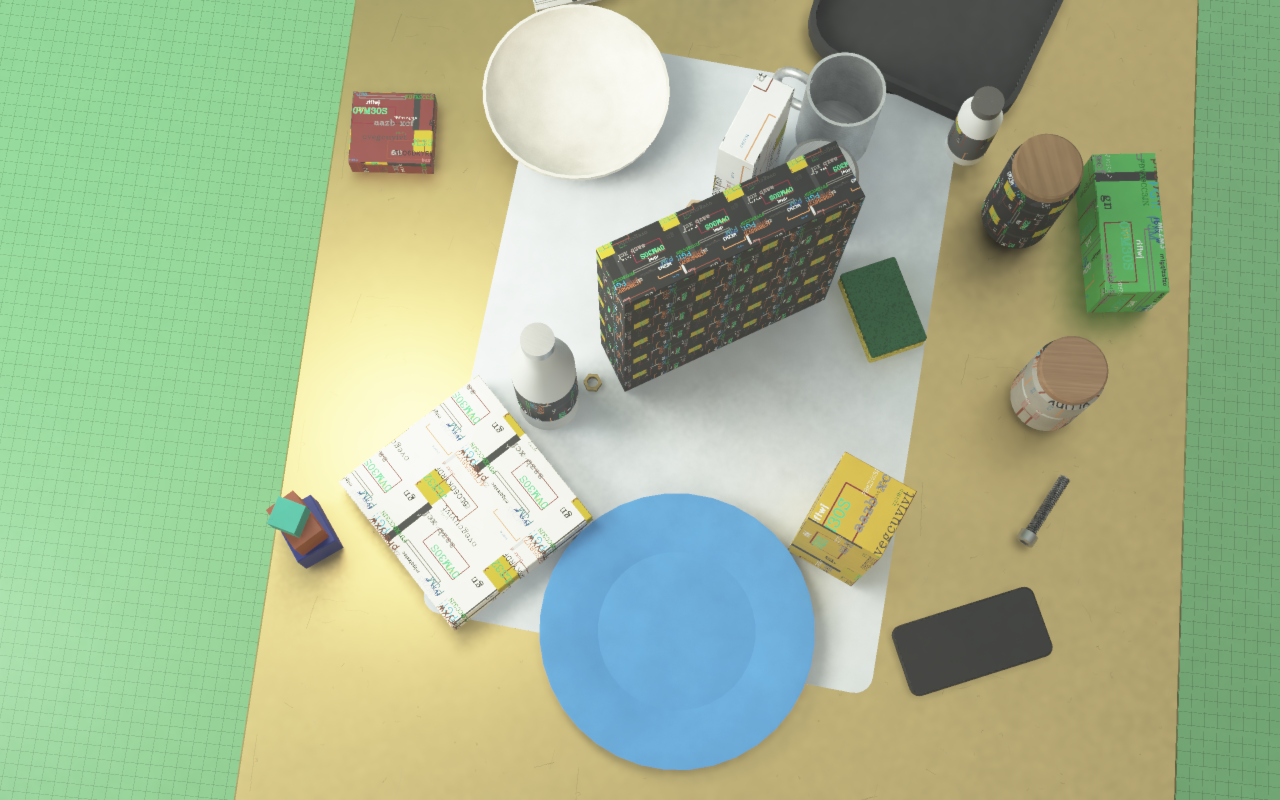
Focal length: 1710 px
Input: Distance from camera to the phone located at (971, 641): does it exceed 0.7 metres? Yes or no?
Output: yes
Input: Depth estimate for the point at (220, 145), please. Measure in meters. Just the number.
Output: 2.49
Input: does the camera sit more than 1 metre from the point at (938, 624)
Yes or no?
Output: yes
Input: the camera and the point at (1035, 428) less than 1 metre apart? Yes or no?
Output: no
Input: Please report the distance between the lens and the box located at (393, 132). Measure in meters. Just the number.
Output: 1.73
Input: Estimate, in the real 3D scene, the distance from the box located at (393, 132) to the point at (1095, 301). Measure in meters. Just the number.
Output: 0.72
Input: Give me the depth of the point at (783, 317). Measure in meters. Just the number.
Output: 1.71
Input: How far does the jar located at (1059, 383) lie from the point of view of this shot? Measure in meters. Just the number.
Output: 1.58
